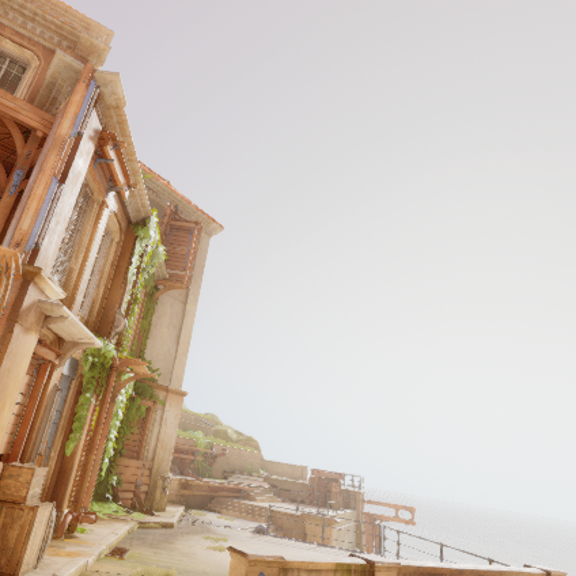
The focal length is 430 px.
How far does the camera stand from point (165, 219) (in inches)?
719

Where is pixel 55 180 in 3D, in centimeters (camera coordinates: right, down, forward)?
(-403, -187, 692)

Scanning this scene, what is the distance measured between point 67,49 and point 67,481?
11969 millimetres

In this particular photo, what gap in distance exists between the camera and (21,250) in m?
6.32

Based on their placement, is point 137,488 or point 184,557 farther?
point 137,488

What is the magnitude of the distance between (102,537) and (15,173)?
8.87m

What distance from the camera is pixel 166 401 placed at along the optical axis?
1813 cm

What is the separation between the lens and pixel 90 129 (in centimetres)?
848

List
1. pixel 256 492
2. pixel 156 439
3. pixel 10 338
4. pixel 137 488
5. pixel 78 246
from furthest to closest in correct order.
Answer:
1. pixel 256 492
2. pixel 156 439
3. pixel 137 488
4. pixel 78 246
5. pixel 10 338

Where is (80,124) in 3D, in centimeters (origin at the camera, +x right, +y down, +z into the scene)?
(-387, -305, 744)

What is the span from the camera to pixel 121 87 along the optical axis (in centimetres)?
862

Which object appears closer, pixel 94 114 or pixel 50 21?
pixel 94 114

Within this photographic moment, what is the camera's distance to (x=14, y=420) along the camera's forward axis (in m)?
8.13

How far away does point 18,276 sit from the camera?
6.64m

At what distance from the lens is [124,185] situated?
10789 millimetres

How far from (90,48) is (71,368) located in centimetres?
945

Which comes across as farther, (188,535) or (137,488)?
(137,488)

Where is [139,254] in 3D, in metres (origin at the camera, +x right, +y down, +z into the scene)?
(-4.80, -1.09, 13.33)

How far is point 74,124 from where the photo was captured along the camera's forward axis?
7342 mm

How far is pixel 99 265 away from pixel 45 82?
207 inches

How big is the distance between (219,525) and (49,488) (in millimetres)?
8921

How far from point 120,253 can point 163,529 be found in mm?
9107

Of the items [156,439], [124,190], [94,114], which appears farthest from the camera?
[156,439]
